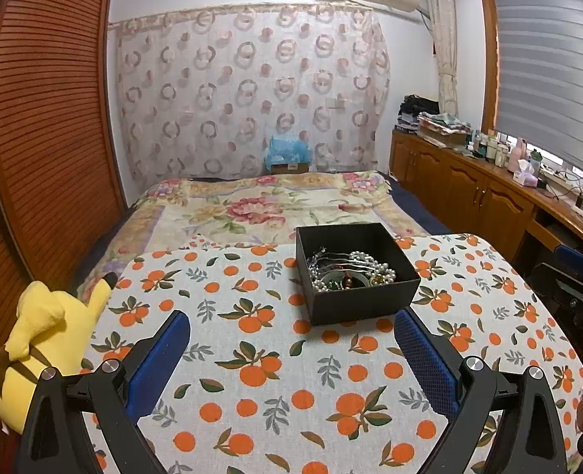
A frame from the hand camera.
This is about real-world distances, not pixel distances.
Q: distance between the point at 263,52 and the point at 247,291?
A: It comes to 2.02 m.
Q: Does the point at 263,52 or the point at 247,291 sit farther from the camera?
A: That would be the point at 263,52.
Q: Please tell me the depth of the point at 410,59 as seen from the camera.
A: Looks like 1.73 m.
